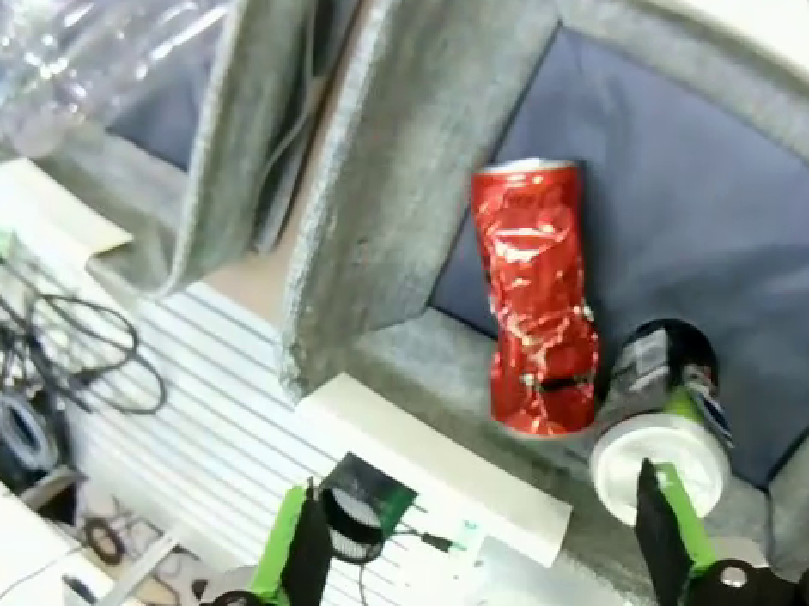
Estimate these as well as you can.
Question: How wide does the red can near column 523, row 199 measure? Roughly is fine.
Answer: 4 cm.

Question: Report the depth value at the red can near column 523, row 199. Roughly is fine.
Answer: 26 cm.

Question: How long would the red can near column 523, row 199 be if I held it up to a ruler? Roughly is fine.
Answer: 12 cm.

